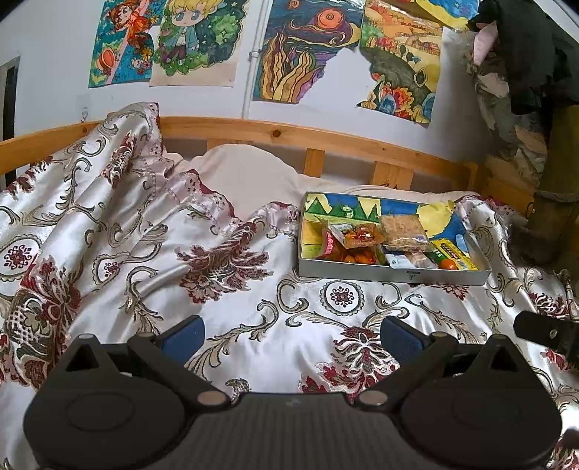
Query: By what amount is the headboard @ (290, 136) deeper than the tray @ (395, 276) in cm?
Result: by 26.3 centimetres
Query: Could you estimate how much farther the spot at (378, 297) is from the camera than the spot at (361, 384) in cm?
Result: By about 14.3 centimetres.
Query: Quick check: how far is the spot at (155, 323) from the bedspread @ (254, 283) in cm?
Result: Just about 16.0 centimetres.
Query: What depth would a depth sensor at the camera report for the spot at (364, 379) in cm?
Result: Somewhere near 24.8 centimetres.
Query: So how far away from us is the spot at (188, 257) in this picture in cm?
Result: Its depth is about 35.7 centimetres.
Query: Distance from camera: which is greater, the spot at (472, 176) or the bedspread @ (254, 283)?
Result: It's the spot at (472, 176).
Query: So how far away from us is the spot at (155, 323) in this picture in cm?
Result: Roughly 24.3 centimetres from the viewpoint.
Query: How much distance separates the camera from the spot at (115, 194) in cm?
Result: Roughly 42.0 centimetres.
